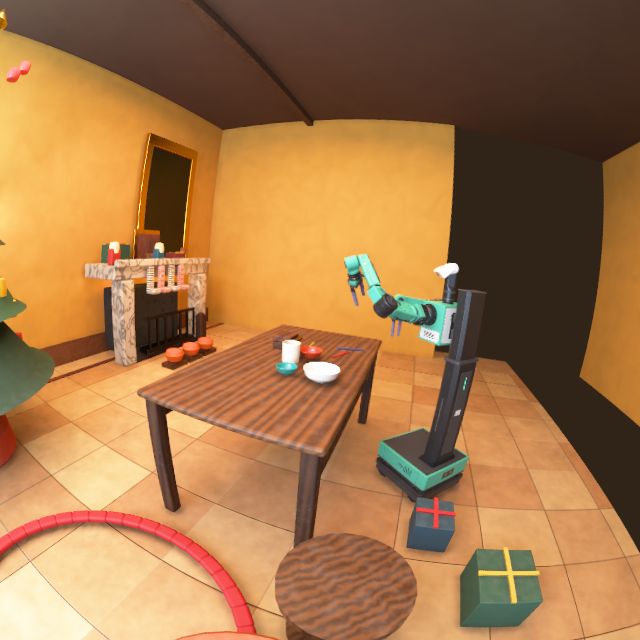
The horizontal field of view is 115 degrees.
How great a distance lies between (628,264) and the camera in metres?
2.842

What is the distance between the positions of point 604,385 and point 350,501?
4160 millimetres

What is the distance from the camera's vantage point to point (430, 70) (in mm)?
2582

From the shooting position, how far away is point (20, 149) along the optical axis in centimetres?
180.7

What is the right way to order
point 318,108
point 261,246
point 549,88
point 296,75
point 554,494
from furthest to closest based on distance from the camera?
point 261,246 > point 318,108 > point 296,75 > point 549,88 > point 554,494

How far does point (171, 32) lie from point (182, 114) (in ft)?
6.645

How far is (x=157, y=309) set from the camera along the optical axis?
3.935 meters

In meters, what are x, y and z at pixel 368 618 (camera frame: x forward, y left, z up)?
(0.604, -0.134, -0.827)

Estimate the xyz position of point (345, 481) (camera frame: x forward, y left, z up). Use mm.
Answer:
(1797, -157, -996)

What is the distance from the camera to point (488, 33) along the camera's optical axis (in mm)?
1707

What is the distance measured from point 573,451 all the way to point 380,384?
214.5 centimetres

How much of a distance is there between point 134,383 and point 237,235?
3.208 meters

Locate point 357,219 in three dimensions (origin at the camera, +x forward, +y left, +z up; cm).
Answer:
(454.6, -55.4, 148.5)

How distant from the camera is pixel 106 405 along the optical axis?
223.5 cm

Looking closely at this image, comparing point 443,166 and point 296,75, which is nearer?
point 296,75

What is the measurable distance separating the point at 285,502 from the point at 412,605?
3.448ft

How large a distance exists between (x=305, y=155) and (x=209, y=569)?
5128 millimetres

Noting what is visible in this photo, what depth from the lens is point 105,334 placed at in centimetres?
337.7

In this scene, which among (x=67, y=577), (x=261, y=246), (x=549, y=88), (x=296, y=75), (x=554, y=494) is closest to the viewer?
(x=67, y=577)

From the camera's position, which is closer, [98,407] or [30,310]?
[98,407]

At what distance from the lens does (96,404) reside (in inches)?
87.01

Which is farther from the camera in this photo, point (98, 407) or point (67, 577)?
point (98, 407)

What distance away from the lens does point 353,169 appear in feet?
14.523
